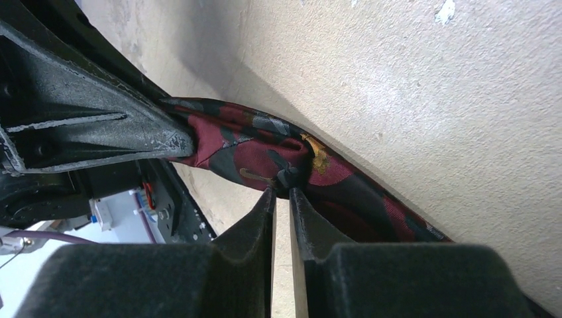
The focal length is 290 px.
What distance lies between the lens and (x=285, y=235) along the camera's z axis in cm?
18.2

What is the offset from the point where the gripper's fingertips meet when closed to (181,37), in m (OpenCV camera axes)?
(-0.077, -0.110, 0.064)

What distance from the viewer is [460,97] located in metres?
0.088

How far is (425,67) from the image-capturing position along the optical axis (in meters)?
0.093

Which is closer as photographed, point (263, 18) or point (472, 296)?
point (472, 296)

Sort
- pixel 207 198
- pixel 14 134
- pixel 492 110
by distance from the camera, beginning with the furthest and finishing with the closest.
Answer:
pixel 207 198, pixel 14 134, pixel 492 110

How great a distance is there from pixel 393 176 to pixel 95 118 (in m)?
0.137

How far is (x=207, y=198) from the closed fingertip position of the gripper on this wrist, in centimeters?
13.0

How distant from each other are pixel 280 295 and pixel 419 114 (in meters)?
0.164

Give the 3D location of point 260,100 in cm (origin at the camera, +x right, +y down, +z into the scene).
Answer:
(-1.4, -3.6, 16.2)

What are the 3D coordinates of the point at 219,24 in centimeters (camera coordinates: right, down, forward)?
(-4.1, -8.4, 17.3)

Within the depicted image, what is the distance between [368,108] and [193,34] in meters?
0.146

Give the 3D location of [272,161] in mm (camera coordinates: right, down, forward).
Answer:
(-6, -1, 135)

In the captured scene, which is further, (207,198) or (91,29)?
(207,198)

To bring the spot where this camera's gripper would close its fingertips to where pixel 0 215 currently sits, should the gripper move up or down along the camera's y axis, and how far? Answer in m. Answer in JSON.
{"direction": "down", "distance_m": 0.030}

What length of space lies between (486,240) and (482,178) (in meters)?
0.021

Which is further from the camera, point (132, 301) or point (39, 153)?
point (39, 153)

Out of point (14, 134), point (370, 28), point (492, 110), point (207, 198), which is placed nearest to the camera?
point (492, 110)

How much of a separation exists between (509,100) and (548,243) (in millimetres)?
42

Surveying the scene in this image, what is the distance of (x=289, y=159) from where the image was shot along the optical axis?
5.16 inches

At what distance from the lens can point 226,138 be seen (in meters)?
0.137

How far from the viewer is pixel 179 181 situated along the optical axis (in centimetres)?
29.8

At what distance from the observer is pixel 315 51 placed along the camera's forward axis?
4.91 inches

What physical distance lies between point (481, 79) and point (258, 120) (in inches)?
3.66

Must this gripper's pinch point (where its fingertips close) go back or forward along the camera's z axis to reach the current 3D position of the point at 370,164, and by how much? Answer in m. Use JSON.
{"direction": "back", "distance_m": 0.030}

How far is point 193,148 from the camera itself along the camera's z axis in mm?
147

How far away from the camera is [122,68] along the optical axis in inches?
5.67
